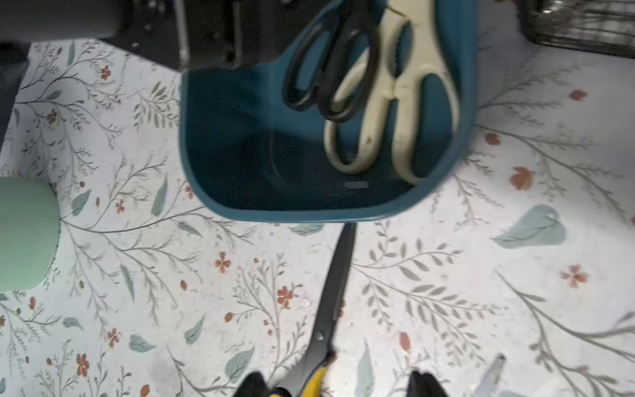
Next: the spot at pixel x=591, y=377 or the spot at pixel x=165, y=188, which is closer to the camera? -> the spot at pixel x=591, y=377
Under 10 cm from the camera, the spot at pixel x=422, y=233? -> no
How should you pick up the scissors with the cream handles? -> Grip them by the handles.
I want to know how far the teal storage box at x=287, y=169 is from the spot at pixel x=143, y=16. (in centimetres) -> roughly 15.9 cm
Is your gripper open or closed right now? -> It looks open.
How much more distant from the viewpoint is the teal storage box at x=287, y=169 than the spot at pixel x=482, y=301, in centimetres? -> roughly 6.5 cm
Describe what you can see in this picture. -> A teal bin holding cream-handled and black-handled scissors sits on a white surface with a floral print, with a dark blade-like tool in front of it, a pale green object to the left and a dark wire basket in the top right corner.
